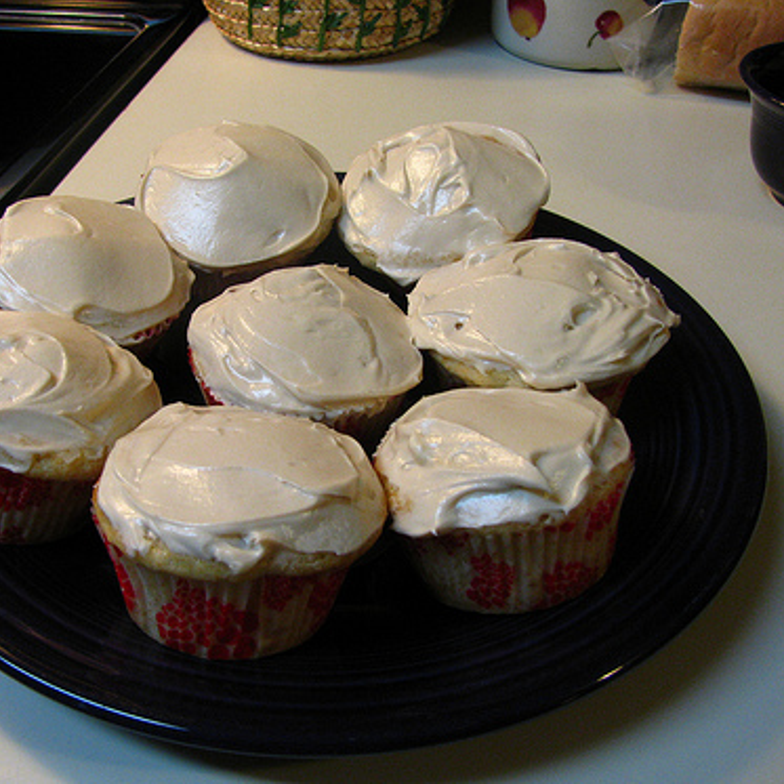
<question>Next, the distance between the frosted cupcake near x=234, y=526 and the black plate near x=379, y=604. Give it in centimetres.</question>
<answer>around 6.1 centimetres</answer>
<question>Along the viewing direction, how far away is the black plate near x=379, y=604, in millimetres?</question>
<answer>around 397 millimetres</answer>
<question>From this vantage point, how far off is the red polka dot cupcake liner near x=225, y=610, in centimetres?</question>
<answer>around 37.1 centimetres</answer>
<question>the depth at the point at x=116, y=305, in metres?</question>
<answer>around 0.452 metres</answer>
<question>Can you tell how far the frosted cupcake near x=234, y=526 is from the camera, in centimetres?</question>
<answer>around 36.0 centimetres</answer>
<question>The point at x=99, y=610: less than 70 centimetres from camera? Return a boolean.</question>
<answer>true</answer>
